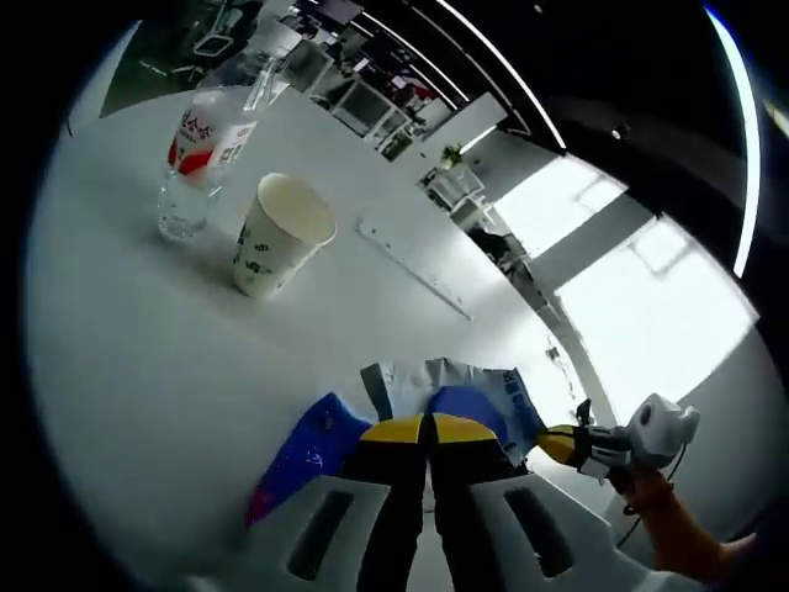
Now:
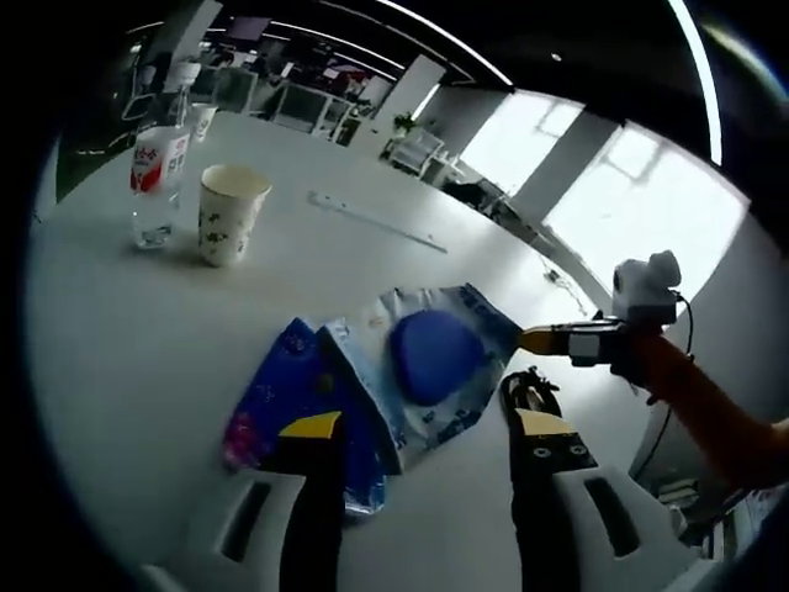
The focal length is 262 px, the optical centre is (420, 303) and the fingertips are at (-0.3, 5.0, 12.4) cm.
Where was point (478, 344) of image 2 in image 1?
[504, 433]
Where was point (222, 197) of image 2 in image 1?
[279, 231]
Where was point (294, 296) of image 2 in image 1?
[327, 355]
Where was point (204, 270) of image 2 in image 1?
[232, 294]
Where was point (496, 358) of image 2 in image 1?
[515, 450]
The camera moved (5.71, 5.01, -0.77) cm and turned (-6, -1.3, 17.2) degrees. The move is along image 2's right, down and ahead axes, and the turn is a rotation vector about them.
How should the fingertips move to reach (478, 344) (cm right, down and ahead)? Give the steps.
In image 1: (504, 433)
Lens distortion: too large to triangulate
Depth ~ 25.8 cm
Right of the camera ~ 5.9 cm
Down from the camera ~ 4.1 cm
Offset = (right, down, depth) - fingertips = (5.9, 4.1, 25.8) - (-0.3, 5.0, 12.4) = (6.2, -0.9, 13.4) cm
Between the fingers? no
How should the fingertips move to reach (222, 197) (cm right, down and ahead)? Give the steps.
In image 1: (279, 231)
Lens distortion: too large to triangulate
Depth ~ 14.5 cm
Right of the camera ~ -15.2 cm
Down from the camera ~ -8.1 cm
Offset = (right, down, depth) - fingertips = (-15.2, -8.1, 14.5) - (-0.3, 5.0, 12.4) = (-14.9, -13.1, 2.1) cm
Between the fingers? no
